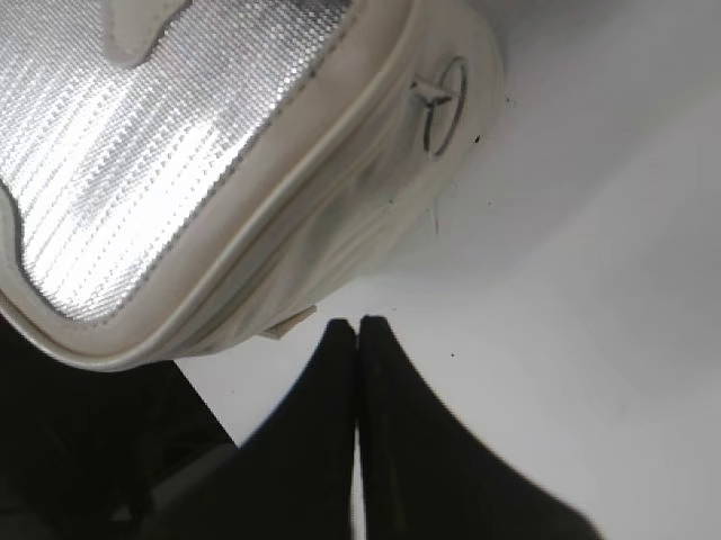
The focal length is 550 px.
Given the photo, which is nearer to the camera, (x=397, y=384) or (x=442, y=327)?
(x=397, y=384)

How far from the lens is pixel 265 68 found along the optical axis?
0.117m

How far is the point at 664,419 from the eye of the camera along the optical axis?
0.724 feet

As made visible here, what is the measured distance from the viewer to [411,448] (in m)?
0.073

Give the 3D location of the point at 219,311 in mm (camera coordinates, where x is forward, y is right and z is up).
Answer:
(137, -36, -15)

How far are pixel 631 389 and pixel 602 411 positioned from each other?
0.015 m

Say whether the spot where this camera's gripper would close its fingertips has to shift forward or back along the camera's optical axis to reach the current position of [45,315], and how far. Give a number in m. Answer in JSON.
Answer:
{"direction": "forward", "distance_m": 0.025}

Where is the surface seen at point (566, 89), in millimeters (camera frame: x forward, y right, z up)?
(217, 79, 63)

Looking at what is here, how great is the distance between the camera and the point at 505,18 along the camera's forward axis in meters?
0.222

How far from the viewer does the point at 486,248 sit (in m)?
0.236

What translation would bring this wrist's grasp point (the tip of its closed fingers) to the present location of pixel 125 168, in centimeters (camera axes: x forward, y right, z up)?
(1.3, -5.6, 4.5)

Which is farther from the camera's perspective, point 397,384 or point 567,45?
point 567,45

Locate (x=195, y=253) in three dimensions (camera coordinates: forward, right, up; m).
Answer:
(0.126, -0.038, -0.001)

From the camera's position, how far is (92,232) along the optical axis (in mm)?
139

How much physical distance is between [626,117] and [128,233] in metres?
0.180

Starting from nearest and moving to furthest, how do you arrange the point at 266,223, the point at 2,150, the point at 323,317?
the point at 266,223 < the point at 2,150 < the point at 323,317

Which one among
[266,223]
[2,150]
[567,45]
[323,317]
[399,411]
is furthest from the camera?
[323,317]

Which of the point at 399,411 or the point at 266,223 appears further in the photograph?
the point at 266,223

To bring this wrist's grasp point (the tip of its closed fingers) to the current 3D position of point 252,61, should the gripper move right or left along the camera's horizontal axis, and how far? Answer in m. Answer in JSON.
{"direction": "left", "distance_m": 0.022}

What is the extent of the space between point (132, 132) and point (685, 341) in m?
0.207

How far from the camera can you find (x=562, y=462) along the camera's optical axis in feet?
0.777

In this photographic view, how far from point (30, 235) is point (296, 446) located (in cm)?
11.3

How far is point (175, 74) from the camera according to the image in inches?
4.99

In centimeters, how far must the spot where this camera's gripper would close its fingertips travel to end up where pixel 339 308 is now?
14.4

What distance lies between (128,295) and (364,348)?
0.065 meters

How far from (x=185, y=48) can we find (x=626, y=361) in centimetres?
19.7

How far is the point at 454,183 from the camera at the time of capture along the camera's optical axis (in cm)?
23.8
